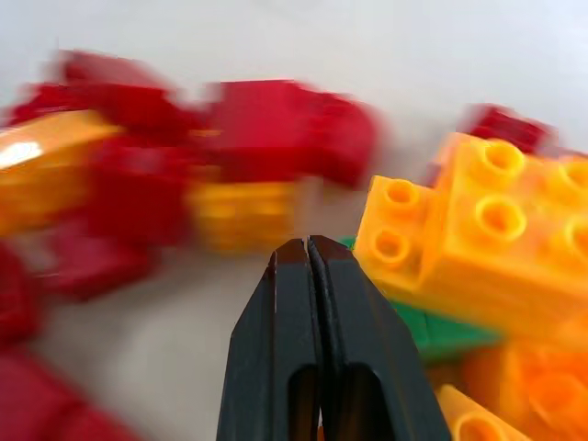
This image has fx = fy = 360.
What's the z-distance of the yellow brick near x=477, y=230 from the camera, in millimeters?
about 79 mm
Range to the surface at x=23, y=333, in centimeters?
about 11.1 cm
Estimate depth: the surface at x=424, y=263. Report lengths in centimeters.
about 9.2 cm
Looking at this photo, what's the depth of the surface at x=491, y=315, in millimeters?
about 90 mm
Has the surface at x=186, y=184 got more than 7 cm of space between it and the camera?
yes
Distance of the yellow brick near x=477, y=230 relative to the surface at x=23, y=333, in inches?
about 5.2 in
